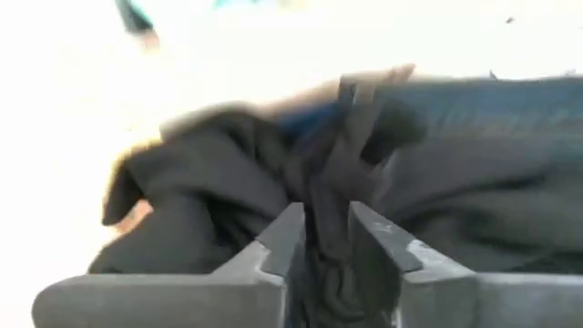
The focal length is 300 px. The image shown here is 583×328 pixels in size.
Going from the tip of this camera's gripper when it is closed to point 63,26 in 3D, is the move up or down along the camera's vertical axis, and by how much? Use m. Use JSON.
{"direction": "up", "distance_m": 0.194}

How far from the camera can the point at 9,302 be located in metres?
0.273

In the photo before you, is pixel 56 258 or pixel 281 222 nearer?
pixel 281 222

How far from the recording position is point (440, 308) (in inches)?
1.87

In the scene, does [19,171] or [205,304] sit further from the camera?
[19,171]

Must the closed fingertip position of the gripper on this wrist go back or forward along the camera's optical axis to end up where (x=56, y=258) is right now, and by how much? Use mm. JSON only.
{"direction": "forward", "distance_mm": 177}

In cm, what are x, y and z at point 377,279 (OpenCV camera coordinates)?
(2.1, 2.9, 7.5)

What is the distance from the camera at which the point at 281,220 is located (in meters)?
0.086

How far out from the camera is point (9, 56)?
35.1 centimetres

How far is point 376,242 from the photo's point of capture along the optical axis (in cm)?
7.4

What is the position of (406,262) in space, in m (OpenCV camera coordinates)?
(0.024, 0.021, 0.062)

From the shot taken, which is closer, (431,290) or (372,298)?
(431,290)

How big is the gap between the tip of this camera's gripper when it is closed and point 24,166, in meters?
0.365

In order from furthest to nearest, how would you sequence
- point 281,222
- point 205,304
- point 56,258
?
point 56,258 > point 281,222 > point 205,304

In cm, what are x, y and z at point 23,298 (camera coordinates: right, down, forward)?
(-25.6, 12.5, 27.4)

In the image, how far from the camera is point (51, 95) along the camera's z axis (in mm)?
338

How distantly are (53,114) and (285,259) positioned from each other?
1.279 feet

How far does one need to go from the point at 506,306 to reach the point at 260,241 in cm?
5.1

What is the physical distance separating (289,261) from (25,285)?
34.6cm

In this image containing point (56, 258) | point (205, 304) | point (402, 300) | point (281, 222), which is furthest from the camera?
point (56, 258)

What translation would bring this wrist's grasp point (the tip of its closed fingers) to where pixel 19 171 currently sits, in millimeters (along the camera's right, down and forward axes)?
(-305, -12, 201)

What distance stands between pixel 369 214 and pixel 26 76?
0.441m

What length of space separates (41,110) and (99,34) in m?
0.116

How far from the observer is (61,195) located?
0.303 meters

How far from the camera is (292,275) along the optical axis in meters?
0.070

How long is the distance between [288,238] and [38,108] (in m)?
0.399

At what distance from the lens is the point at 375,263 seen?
0.247 feet
